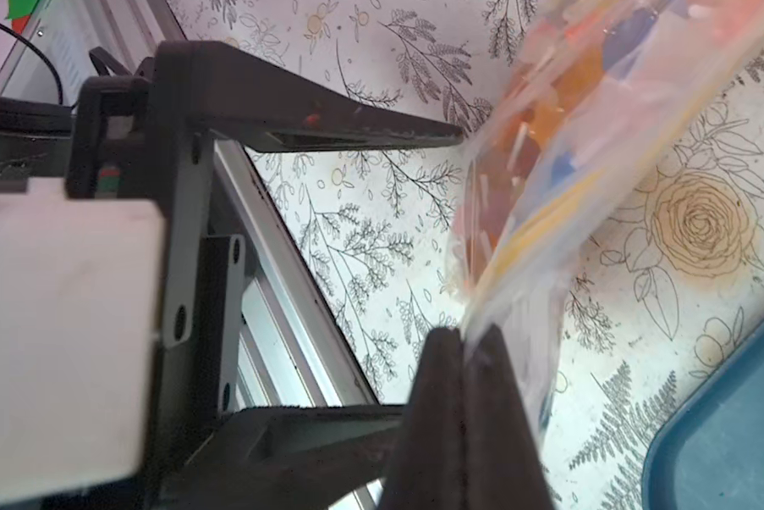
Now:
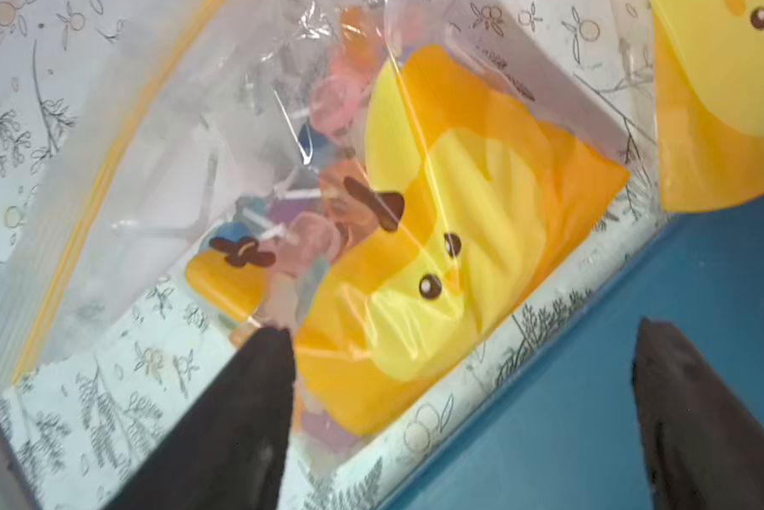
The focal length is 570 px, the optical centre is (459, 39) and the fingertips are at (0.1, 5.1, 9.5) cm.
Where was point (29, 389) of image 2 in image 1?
[363, 312]
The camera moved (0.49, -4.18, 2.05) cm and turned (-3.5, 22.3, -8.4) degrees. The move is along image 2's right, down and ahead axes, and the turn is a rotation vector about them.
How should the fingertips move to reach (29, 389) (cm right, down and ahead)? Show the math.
Match in image 1: (363, 312)
Lens distortion: small
Corrected for the turn = (363, 312) rotated by (3.5, -22.3, 8.4) degrees = (67, 276)
Shift in y = 276 - 389 = -113 px
Pixels from centre = 276 - 39 = 237 px
Depth = (focal length × move down - pixels from centre × move ahead) / shift = (570 × (-4.18) - 237 × 2.05) / (-113) = (-2382.6 - 485.85) / (-113) = -2868.45 / (-113) = 25.4 cm
Right of the camera ≈ -19.2 cm
Down from the camera ≈ 14.6 cm
From the fingertips = (right, down, depth) - fingertips = (-19.2, 14.6, 25.4) - (0.1, 5.1, 9.5) = (-19.3, 9.5, 15.9) cm
Would the fingertips close on that exact spot? no
